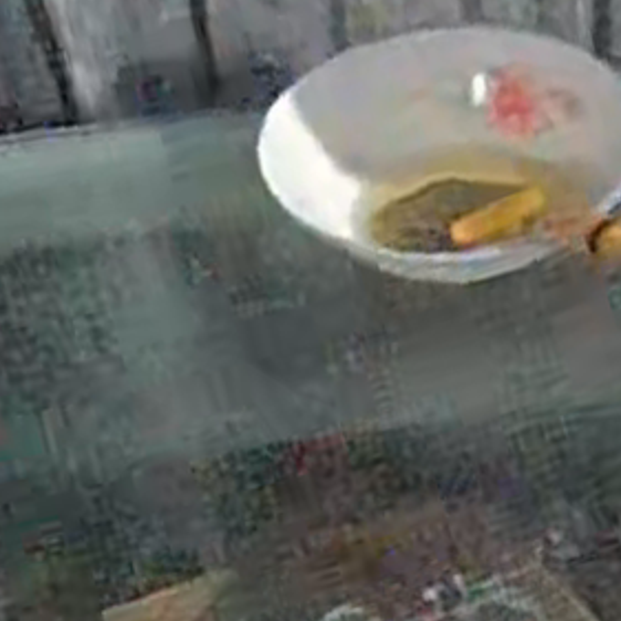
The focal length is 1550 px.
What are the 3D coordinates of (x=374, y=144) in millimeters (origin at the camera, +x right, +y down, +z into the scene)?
(32, -81, 771)

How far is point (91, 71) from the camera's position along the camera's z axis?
0.94m

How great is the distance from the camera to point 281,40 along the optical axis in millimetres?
1039

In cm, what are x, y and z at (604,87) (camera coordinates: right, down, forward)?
(13.8, -10.4, 73.2)

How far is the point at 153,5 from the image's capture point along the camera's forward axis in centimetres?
102.0

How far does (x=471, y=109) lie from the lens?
762mm

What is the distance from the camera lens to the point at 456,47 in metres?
0.77

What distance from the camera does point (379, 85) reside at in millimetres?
775

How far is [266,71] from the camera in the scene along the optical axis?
104.7 centimetres

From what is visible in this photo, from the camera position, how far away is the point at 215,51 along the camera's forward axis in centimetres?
104.0

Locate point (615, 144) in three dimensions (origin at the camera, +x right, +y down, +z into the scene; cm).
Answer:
(14.4, -7.8, 73.3)

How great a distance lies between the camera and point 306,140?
730 millimetres
